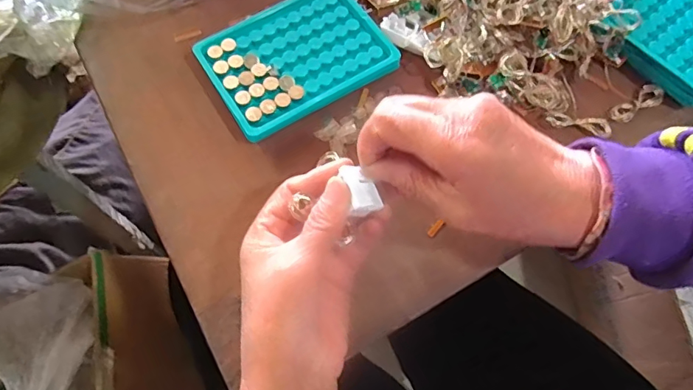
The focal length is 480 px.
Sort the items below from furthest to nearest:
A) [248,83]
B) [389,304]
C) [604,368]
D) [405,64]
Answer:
[604,368]
[405,64]
[248,83]
[389,304]

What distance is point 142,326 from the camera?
0.548 m

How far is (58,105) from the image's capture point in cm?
47.9

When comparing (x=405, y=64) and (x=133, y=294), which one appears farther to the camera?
(x=133, y=294)

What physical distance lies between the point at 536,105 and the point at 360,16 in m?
0.150

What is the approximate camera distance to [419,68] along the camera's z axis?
0.379 m

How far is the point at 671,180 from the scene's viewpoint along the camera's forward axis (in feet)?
0.810

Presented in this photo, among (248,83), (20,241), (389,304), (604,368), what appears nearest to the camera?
(389,304)

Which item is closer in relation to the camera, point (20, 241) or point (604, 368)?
point (604, 368)

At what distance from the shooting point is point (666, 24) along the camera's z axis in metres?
0.381

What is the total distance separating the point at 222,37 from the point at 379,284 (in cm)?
21.8

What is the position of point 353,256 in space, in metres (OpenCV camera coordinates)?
(0.004, 0.037, 0.297)

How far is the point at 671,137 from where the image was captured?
267mm

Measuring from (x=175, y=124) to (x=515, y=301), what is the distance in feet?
1.377

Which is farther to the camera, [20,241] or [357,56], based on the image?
[20,241]

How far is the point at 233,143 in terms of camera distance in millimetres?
350

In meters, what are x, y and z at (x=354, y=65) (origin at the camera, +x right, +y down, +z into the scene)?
(0.005, -0.098, 0.362)

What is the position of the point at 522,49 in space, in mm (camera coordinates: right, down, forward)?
(134, -112, 372)

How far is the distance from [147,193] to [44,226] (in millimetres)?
531

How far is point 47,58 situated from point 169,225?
0.183 metres

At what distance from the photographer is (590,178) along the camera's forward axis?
242 millimetres

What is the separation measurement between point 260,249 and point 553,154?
6.35 inches

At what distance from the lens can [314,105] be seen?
34.9 cm
